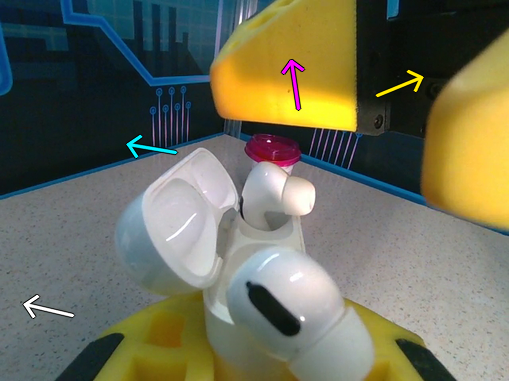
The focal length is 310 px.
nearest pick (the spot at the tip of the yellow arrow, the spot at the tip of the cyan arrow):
The spot at the tip of the yellow arrow
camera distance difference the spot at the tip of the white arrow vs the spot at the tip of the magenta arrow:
21.6 centimeters
